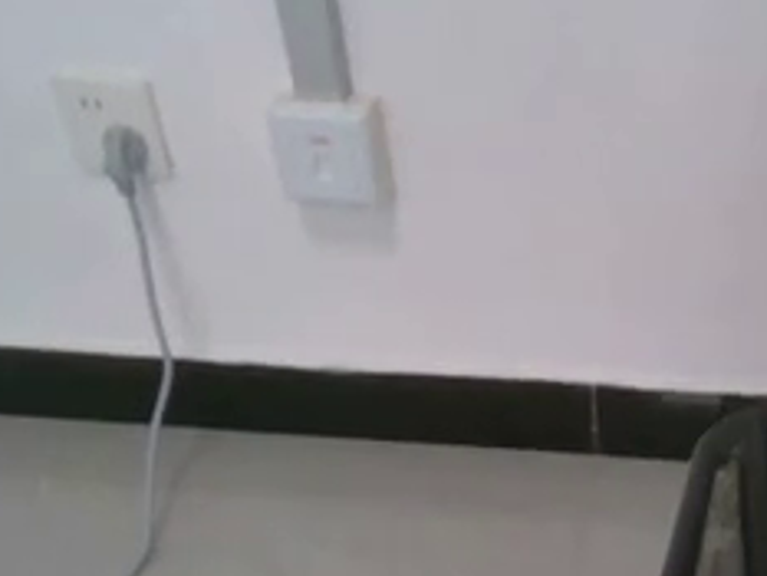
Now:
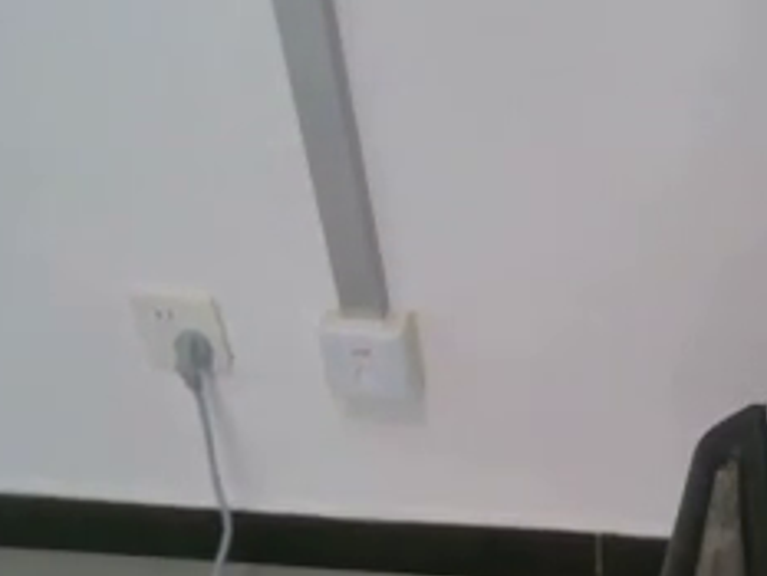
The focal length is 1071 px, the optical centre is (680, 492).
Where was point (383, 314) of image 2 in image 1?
[344, 96]
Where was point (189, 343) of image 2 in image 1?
[120, 140]
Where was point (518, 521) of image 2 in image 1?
[503, 372]
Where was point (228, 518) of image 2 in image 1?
[170, 368]
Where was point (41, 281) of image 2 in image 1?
out of view
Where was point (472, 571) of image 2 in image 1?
[450, 435]
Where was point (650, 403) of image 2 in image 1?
[653, 216]
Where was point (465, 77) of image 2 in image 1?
out of view
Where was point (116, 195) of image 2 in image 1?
out of view
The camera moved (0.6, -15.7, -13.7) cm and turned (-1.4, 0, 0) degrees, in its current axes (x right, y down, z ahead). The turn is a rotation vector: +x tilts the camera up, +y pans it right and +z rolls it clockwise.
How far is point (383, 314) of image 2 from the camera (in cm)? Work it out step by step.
Same point in image 1: (344, 96)
Lens distortion: small
Without the rotation = (344, 96) rotated by (1.4, 0, 0) degrees = (341, 66)
Shift in y = 66 - 314 = -248 px
Pixels from centre = 66 - 492 = -426 px
Depth = (focal length · move down - pixels from centre · move ahead) / shift = (1071 · (-15.7) - (-426) · (-13.7)) / (-248) = (-16814.7 - 5836.2) / (-248) = -22650.9 / (-248) = 91.3 cm
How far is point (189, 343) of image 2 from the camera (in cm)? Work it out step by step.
Same point in image 1: (120, 140)
Lens distortion: small
Without the rotation = (120, 140) rotated by (1.4, 0, 0) degrees = (115, 111)
Shift in y = 111 - 343 = -232 px
Pixels from centre = 111 - 492 = -381 px
Depth = (focal length · move down - pixels from centre · move ahead) / shift = (1071 · (-15.7) - (-381) · (-13.7)) / (-232) = (-16814.7 - 5219.7) / (-232) = -22034.4 / (-232) = 95.0 cm
